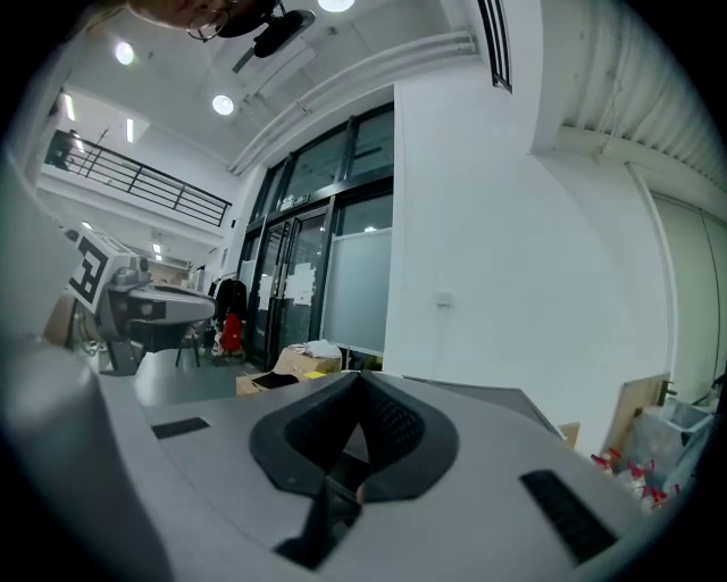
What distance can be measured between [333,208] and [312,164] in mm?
1868

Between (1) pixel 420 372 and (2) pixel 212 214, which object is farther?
(2) pixel 212 214

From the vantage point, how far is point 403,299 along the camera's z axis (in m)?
1.200

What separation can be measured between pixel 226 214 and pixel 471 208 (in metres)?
5.653

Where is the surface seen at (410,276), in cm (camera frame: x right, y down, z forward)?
(31.8, -8.4, 121.3)

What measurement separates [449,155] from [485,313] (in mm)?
1390

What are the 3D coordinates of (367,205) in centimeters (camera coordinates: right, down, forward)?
(1.3, -104.4, 203.1)

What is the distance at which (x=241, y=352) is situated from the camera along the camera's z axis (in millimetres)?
2389

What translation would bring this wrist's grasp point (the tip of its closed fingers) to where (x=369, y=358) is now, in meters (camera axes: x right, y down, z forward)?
(0.039, 0.626, 1.485)

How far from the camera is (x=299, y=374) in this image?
1.238 metres

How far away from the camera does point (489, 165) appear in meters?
1.060

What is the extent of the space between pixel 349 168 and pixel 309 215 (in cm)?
101.3

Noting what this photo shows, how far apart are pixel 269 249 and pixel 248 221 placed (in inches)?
62.09

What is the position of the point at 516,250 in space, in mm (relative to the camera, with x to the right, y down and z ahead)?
(984, -248, 907)

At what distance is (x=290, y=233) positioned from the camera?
2.528m

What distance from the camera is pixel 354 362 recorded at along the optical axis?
164.9cm

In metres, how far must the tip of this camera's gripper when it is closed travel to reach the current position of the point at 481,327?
1.117

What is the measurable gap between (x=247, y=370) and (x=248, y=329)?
28.89 inches

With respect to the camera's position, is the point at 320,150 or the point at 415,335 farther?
the point at 320,150

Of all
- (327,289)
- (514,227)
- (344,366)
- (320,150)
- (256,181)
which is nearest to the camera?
(514,227)

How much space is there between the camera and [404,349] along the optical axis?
1128mm

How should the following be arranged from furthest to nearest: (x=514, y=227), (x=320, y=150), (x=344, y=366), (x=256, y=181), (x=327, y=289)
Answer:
(x=256, y=181)
(x=320, y=150)
(x=327, y=289)
(x=344, y=366)
(x=514, y=227)

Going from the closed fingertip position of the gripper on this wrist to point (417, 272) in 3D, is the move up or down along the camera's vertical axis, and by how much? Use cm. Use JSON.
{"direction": "up", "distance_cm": 16.9}

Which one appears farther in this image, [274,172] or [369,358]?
[274,172]

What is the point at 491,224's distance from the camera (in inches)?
39.75

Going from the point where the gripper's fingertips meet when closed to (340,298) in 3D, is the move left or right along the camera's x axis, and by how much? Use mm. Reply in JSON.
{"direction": "left", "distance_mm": 284}

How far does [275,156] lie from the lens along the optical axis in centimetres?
351.2
